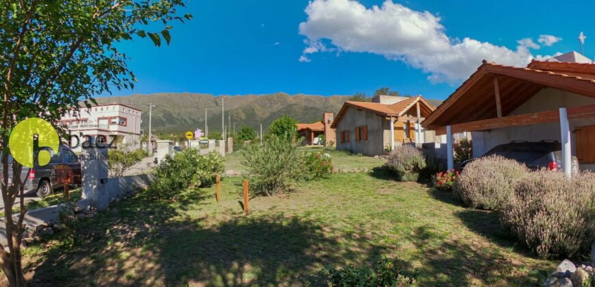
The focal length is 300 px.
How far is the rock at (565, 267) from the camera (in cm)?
336.5
